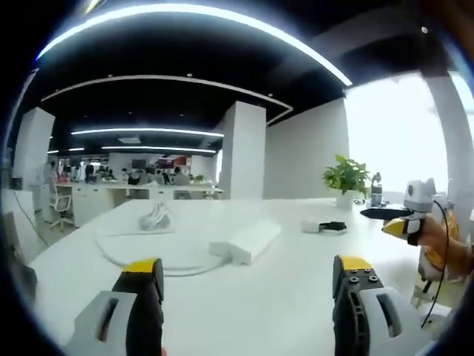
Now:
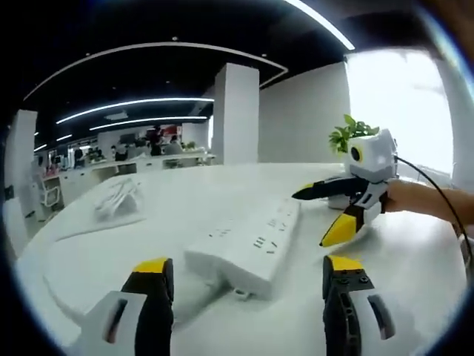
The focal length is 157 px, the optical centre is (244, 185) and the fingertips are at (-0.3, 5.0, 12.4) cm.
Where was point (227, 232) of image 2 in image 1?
[240, 241]
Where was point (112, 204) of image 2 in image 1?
[154, 220]
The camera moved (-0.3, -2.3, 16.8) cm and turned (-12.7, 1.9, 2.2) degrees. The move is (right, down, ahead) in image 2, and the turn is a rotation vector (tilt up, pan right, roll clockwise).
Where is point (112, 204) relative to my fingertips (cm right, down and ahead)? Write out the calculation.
Match in image 1: (154, 220)
Lens distortion: too large to triangulate
Depth ≈ 21.5 cm
Right of the camera ≈ -24.8 cm
Down from the camera ≈ 3.4 cm
From the fingertips = (right, down, depth) − fingertips = (-24.8, 3.4, 21.5) − (-0.3, 5.0, 12.4) = (-24.5, -1.6, 9.1) cm
Between the fingers? no
